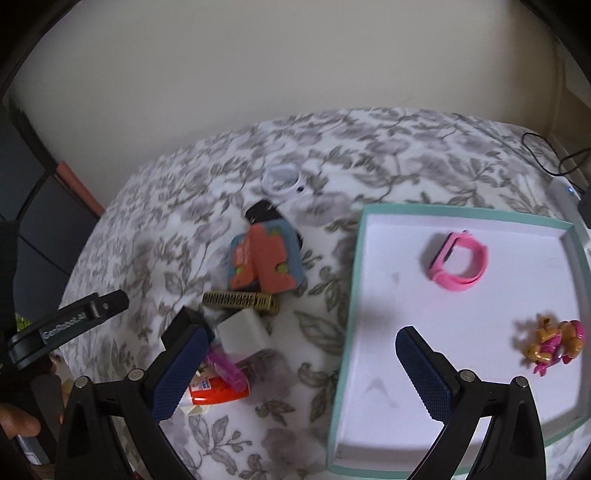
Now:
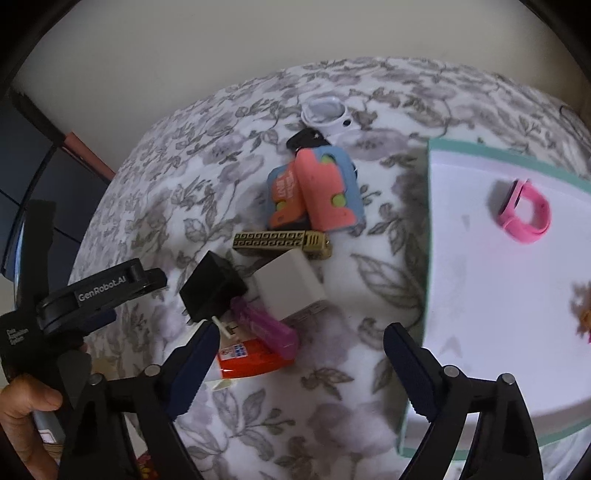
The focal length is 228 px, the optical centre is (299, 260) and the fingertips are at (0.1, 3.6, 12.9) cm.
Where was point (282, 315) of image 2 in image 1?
[237, 359]
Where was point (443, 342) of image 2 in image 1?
[368, 383]
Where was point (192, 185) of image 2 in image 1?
[171, 240]
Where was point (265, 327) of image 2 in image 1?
[224, 368]
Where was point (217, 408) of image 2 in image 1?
[192, 431]
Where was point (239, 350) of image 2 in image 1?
[205, 384]
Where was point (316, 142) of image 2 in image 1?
[268, 214]
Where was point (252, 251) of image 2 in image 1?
[217, 307]
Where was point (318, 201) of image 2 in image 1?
[265, 269]
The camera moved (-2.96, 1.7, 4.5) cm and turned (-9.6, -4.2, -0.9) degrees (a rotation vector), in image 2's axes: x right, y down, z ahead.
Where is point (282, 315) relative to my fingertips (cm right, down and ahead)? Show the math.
Match in image 1: (237, 359)
Lens distortion: too large to triangulate
Depth by eye ≈ 14.4 cm
Right of the camera = (x - centre x) · depth / focal length = (282 - 299) · 14.4 / 228 = -1.1 cm
Down from the camera = (y - centre y) · depth / focal length = (315 - 260) · 14.4 / 228 = 3.5 cm
Offset = (right, down, depth) - fingertips = (-1.1, 3.5, 14.4) - (0.1, 3.6, 12.9) = (-1.2, -0.1, 1.5) cm
Would closing now pinch that exact spot? maybe
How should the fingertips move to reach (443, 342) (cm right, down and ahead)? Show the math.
Match in image 1: (368, 383)
Lens distortion: too large to triangulate
Depth by eye ≈ 12.2 cm
Right of the camera ≈ 9.6 cm
Down from the camera ≈ 5.5 cm
Offset = (right, down, depth) - fingertips = (9.6, 5.5, 12.2) - (0.1, 3.6, 12.9) = (9.5, 1.9, -0.7) cm
Would closing now pinch that exact spot? no
